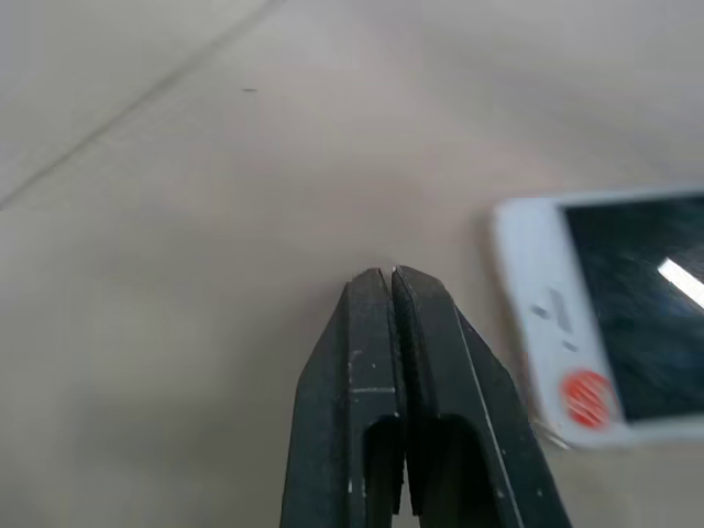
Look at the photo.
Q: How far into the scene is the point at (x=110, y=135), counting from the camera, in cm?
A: approximately 12.2 centimetres
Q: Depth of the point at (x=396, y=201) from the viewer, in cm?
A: approximately 10.9 centimetres
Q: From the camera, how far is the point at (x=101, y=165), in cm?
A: approximately 11.9 centimetres
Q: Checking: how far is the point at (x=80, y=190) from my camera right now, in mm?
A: approximately 116 millimetres
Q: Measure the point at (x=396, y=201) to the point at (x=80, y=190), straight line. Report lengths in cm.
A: approximately 8.5 centimetres
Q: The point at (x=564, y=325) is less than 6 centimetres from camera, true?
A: nope
